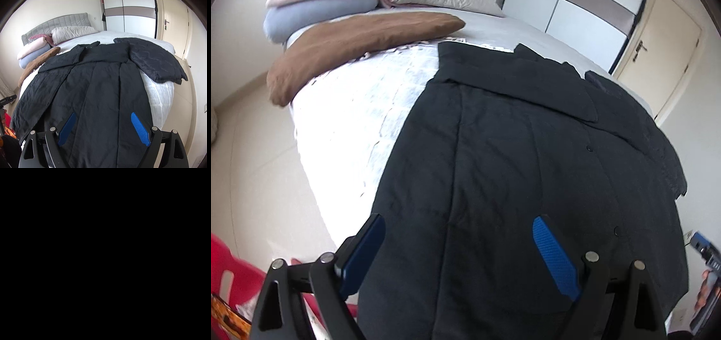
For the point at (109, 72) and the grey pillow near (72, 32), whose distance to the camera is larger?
The grey pillow near (72, 32)
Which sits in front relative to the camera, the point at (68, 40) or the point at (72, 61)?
The point at (72, 61)
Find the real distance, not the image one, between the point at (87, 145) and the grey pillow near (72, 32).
Around 156.4cm
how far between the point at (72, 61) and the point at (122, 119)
Around 36.5cm
